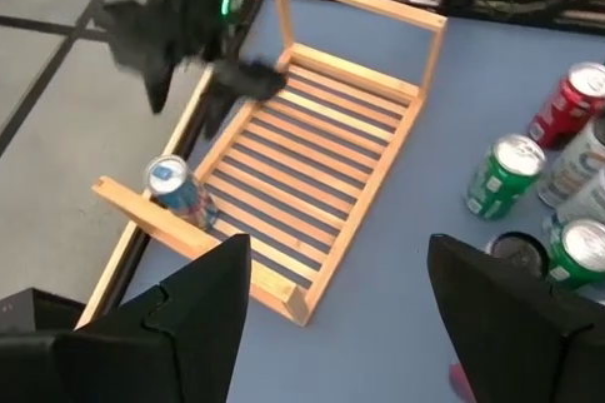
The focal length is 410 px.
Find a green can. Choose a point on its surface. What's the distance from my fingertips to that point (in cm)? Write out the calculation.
Where the fingertips would meet: at (339, 252), depth ~ 11.0 cm
Green can: at (508, 172), depth ~ 45.9 cm
Ahead = object depth - fingertip depth = 45.9 - 11.0 = 34.9 cm
Right of the fingertips ~ 22.4 cm
Down from the fingertips ~ -3.0 cm
Distance = sqrt(ahead**2 + right**2 + down**2) = sqrt(34.9**2 + 22.4**2 + (-3.0)**2) = 41.6 cm
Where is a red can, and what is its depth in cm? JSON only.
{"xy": [583, 95], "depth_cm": 50.3}
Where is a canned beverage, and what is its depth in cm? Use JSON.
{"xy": [175, 185], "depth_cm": 46.7}
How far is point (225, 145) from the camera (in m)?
0.64
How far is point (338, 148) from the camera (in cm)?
63.1
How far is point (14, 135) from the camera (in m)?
1.70
